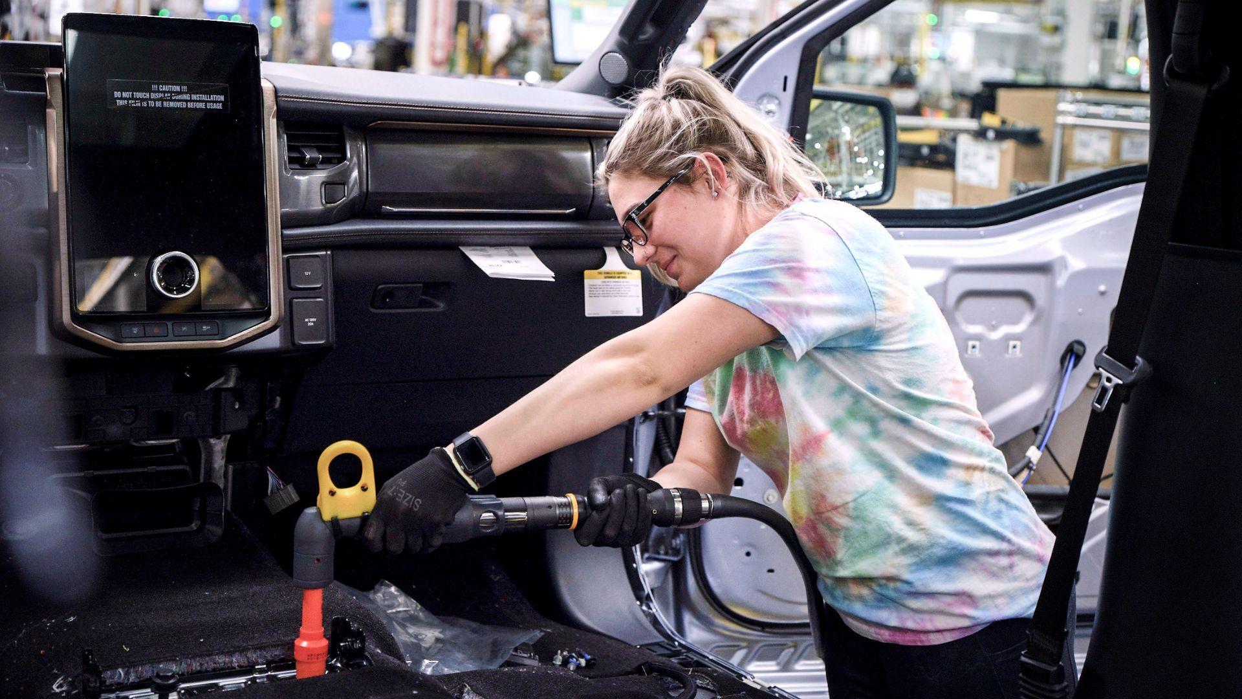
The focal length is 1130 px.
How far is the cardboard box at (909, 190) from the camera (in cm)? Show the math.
Edges: (873, 206), (951, 207)
Physical size ≈ 28.9 cm
Size in the image = √((951 - 873)² + (207 - 206)²) = 78 px
Depth = focal length · physical size / size in the image = 1130 · 28.9 / 78 = 418.7 cm
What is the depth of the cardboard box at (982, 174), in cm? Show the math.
Edges: (968, 134), (968, 206)
Physical size ≈ 25.9 cm
Size in the image = 206 - 134 = 72 px
Depth = focal length · physical size / size in the image = 1130 · 25.9 / 72 = 406.5 cm
